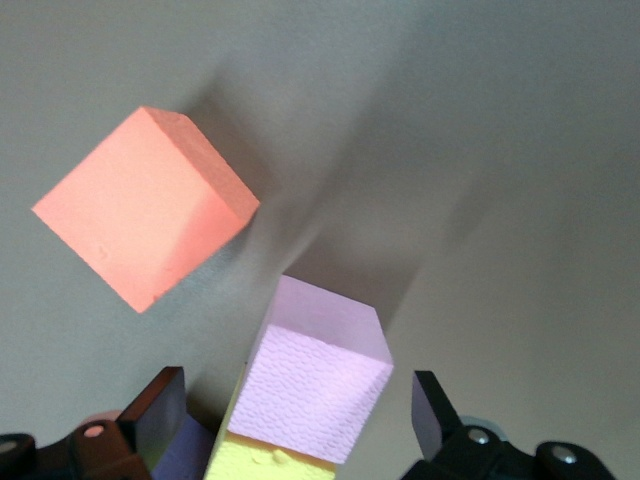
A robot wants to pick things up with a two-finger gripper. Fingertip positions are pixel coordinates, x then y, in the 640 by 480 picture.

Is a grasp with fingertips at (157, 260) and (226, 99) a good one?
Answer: No

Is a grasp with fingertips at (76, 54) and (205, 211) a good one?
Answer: No

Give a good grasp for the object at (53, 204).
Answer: [[112, 127], [212, 275]]

